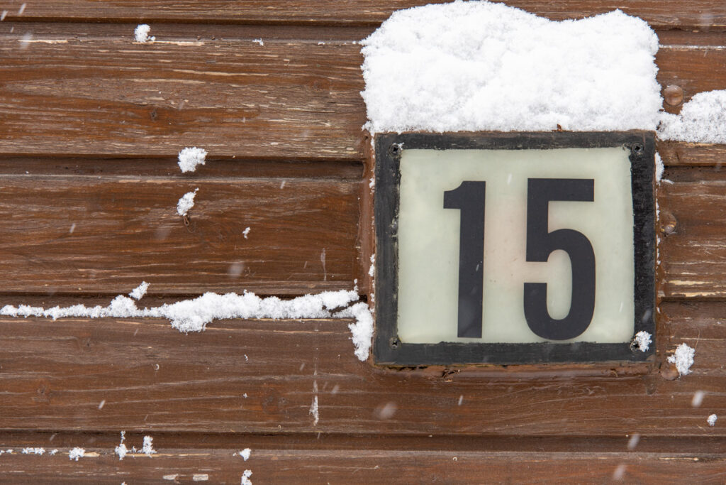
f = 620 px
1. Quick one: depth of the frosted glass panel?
about 19.9 inches
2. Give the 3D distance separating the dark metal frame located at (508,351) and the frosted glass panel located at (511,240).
about 3.6 inches
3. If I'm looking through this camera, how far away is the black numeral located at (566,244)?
about 19.8 inches
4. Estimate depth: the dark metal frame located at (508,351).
about 19.9 inches
